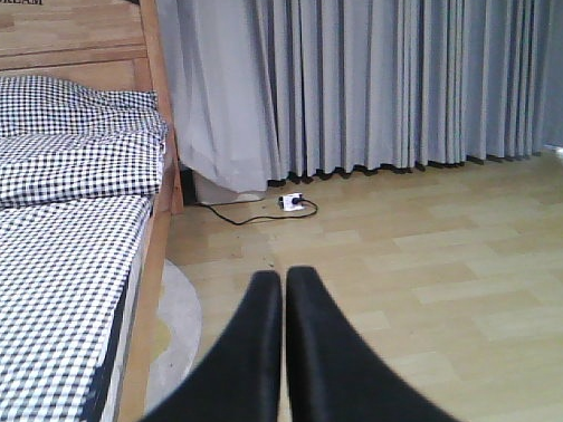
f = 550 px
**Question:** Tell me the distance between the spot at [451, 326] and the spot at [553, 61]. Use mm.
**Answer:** 1839mm

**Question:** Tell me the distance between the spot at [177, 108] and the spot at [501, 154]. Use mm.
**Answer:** 1735mm

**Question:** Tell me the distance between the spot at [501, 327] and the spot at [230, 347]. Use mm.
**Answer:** 1776mm

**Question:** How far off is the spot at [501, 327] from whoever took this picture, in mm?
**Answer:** 1702mm

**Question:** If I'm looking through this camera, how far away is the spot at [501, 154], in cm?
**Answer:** 298.6cm

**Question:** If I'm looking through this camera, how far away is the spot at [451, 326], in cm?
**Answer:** 172.2cm

